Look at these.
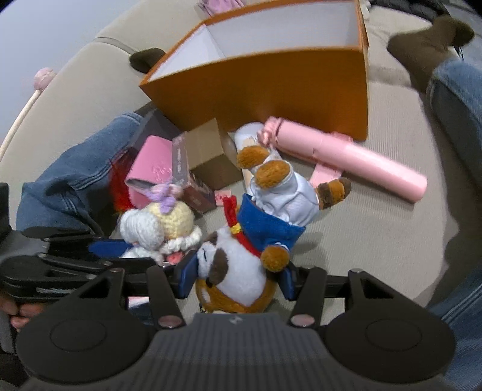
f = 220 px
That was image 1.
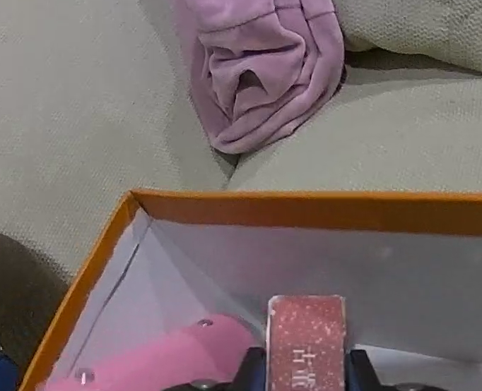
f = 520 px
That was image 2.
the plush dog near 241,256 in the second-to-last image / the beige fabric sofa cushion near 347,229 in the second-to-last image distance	13.1 centimeters
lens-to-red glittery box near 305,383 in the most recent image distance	12.8 centimeters
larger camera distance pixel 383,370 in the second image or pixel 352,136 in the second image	Pixel 352,136 in the second image
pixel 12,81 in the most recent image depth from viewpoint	34.5 centimeters
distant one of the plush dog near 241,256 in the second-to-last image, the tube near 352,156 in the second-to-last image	The tube
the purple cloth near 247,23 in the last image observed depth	33.0 centimeters
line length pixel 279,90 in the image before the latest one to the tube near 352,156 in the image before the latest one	9.9 centimeters
